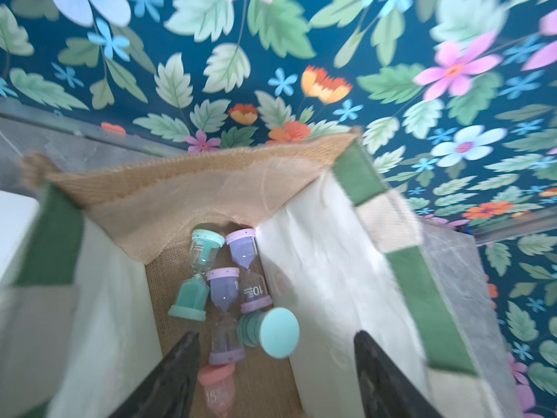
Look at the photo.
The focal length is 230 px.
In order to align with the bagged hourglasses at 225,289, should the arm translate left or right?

left

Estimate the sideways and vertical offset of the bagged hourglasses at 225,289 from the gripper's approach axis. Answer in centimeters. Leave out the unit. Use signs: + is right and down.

(-7.0, 12.8)

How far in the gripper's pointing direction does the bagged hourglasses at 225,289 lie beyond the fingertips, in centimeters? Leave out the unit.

15.7

